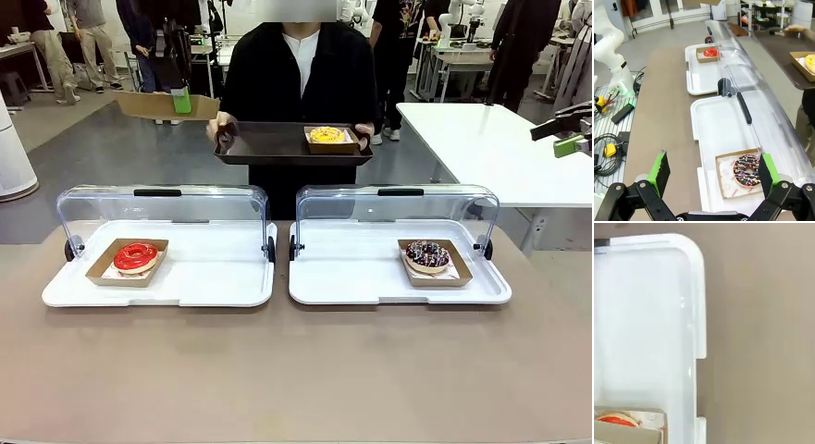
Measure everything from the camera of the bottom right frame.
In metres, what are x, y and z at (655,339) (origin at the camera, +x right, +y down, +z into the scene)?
(-0.072, 0.008, 0.528)

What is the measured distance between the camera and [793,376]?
57.1cm

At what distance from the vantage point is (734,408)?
0.573 m

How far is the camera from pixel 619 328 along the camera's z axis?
0.521 meters

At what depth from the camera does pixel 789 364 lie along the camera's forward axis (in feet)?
1.855

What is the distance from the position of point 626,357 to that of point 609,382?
5.0cm

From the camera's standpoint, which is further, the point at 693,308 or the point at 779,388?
the point at 779,388

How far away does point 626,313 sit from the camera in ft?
1.692

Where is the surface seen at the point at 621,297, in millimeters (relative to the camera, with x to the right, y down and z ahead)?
(-121, -54, 509)

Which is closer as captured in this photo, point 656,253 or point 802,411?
point 656,253

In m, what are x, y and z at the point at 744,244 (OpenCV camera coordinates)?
(0.063, -0.130, 0.515)

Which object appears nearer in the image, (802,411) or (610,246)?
(610,246)

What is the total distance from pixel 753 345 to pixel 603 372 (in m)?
0.237

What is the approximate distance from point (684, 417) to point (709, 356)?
0.106 meters

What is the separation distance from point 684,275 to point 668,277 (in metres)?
0.023

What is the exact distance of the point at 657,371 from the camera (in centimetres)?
54.1

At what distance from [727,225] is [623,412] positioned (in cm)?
32.4

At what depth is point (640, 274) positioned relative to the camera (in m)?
0.503

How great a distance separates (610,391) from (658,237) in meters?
0.251

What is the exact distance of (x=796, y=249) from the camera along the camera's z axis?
0.523 meters

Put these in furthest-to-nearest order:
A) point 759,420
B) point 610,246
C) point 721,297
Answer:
point 759,420 → point 721,297 → point 610,246

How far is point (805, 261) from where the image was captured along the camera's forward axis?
52.9cm

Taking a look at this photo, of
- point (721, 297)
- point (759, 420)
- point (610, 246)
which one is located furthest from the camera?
point (759, 420)
